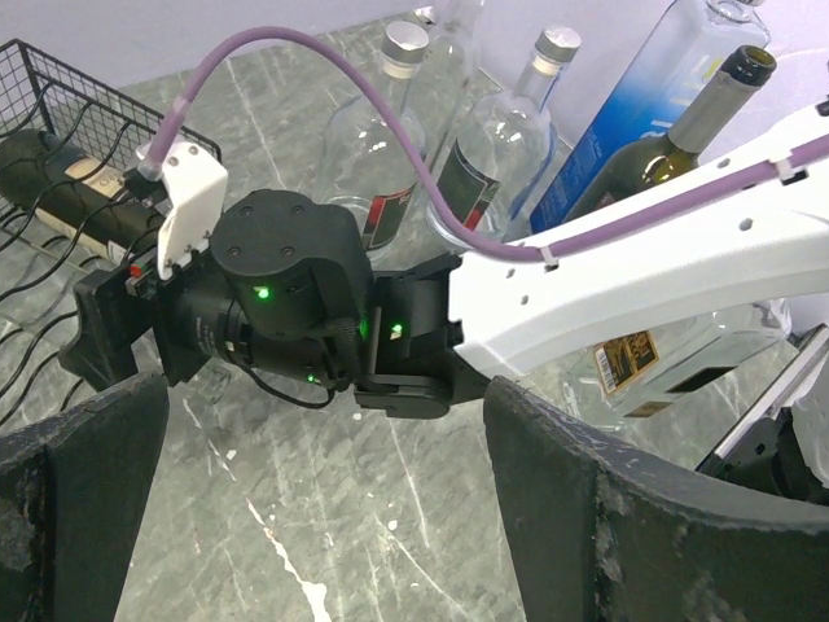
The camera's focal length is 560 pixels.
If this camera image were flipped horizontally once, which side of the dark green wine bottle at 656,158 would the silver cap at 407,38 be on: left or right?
Right
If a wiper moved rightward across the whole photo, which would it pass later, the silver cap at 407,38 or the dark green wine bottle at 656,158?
The dark green wine bottle
